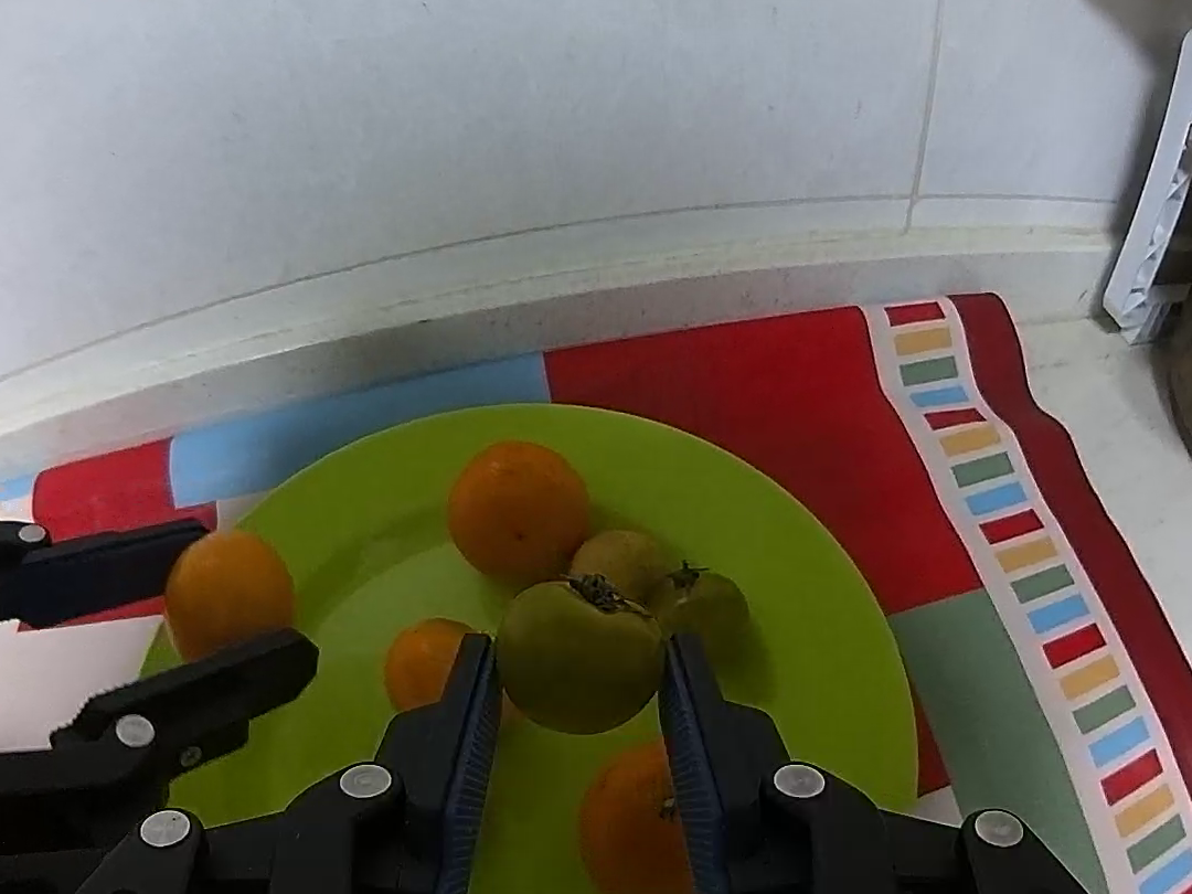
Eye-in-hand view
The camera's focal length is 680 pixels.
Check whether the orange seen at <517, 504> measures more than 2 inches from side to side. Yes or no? no
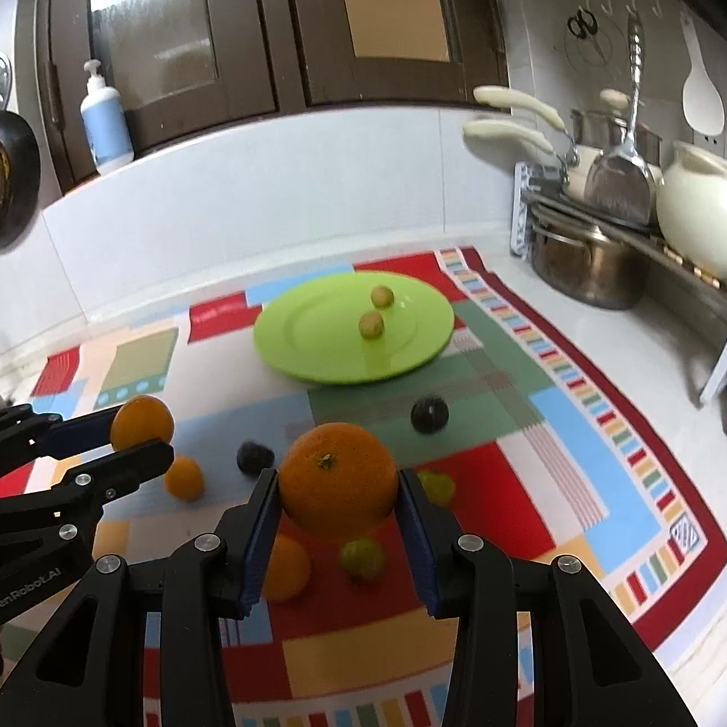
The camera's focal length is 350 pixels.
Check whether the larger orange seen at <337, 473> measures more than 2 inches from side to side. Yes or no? no
